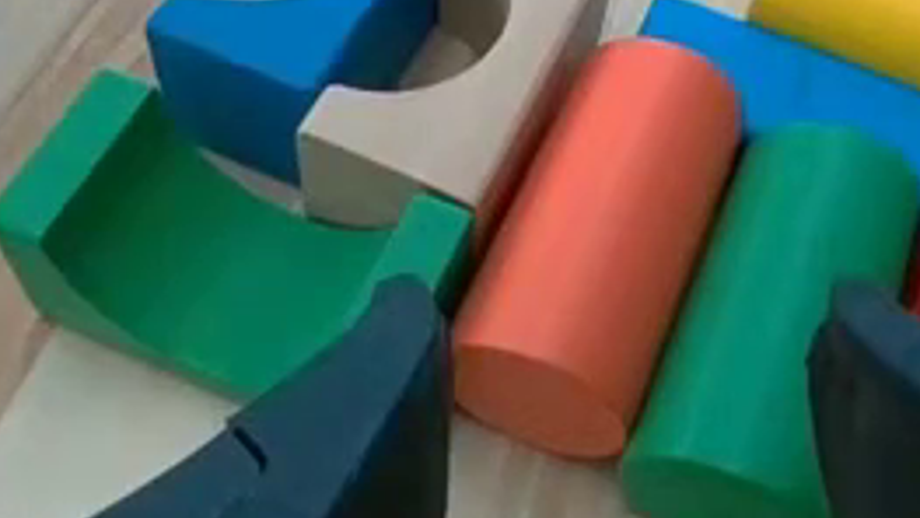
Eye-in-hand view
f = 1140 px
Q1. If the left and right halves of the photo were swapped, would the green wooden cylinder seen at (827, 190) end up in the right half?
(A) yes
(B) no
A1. (B)

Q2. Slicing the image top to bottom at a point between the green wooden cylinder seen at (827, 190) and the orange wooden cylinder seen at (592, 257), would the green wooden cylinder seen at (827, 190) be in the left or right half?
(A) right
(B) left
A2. (A)

